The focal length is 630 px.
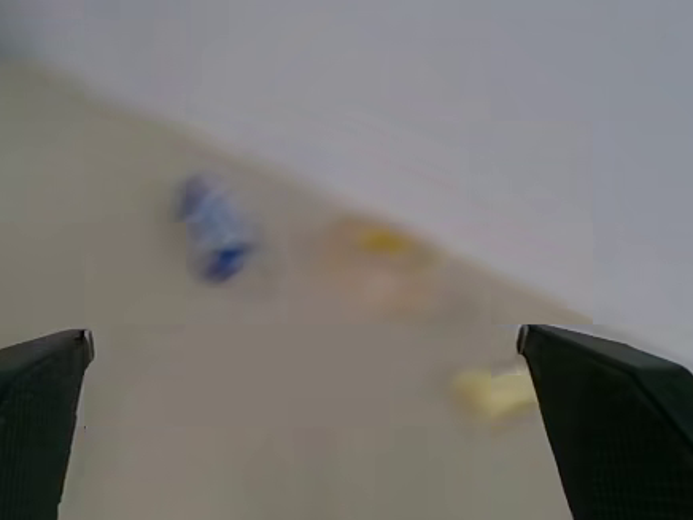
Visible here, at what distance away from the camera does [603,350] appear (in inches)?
3.41

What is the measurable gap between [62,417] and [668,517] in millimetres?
77

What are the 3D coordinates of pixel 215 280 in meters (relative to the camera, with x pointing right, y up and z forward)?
(-0.109, -0.017, 0.515)

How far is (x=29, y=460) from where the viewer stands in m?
0.07

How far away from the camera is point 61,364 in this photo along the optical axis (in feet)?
0.28

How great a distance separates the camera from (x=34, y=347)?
3.20 inches

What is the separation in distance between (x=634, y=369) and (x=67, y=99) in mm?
875

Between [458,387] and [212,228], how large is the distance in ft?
0.82

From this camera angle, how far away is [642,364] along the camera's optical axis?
0.262 feet

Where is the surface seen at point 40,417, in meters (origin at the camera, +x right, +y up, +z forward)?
(-0.039, -0.020, 0.076)

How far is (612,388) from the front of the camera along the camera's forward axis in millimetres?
80

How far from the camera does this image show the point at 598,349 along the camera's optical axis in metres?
0.09

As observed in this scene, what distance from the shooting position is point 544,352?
0.10 m

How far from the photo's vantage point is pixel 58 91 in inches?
32.73

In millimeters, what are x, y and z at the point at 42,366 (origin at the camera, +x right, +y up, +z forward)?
(-39, -14, 77)
